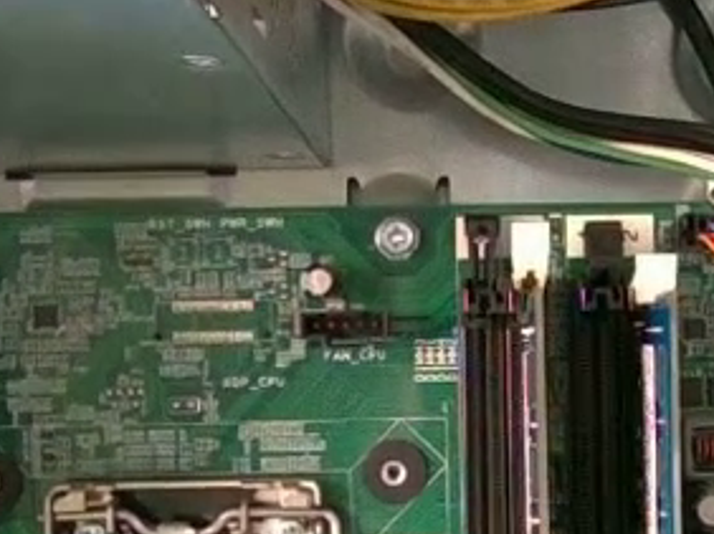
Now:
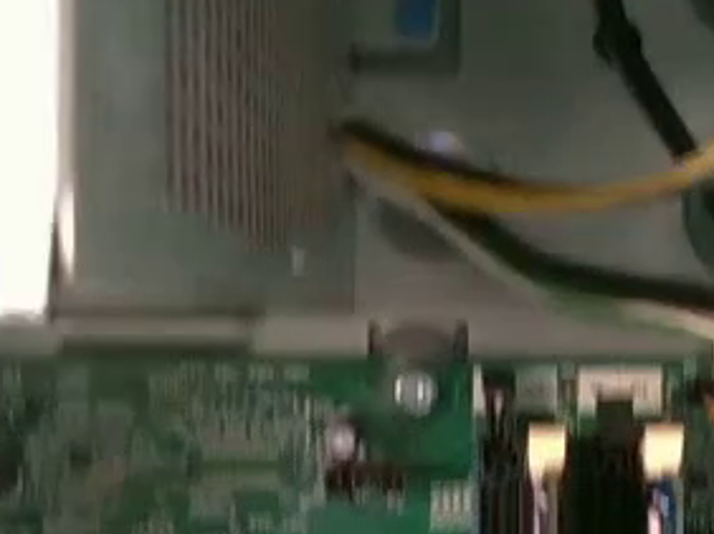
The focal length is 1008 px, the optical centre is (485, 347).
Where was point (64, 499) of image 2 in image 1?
[28, 359]
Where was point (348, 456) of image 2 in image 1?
[325, 309]
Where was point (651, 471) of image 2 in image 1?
[644, 304]
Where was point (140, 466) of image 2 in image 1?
[108, 324]
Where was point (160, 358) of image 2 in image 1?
[128, 210]
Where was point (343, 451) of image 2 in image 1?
[319, 297]
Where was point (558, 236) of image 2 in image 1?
[542, 84]
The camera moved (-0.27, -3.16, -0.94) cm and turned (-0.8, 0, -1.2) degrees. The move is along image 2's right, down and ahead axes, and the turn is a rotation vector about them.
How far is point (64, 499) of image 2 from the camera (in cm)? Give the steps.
Match in image 1: (28, 359)
Lens distortion: small
Without the rotation = (28, 359) rotated by (0.8, 0, 1.2) degrees = (28, 335)
Parallax in y = 335 - 499 = -164 px
Pixels from centre = 335 - 347 = -12 px
Depth = (focal length · move down - pixels from centre · move ahead) / parallax = (1008 · (-3.16) - (-12) · (-0.94)) / (-164) = (-3185.28 - 11.28) / (-164) = -3196.56 / (-164) = 19.5 cm
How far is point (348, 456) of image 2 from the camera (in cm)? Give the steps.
Match in image 1: (325, 309)
Lens distortion: small
Without the rotation = (325, 309) rotated by (0.8, 0, 1.2) degrees = (326, 292)
Parallax in y = 292 - 456 = -164 px
Pixels from centre = 292 - 347 = -55 px
Depth = (focal length · move down - pixels from centre · move ahead) / parallax = (1008 · (-3.16) - (-55) · (-0.94)) / (-164) = (-3185.28 - 51.7) / (-164) = -3236.98 / (-164) = 19.7 cm
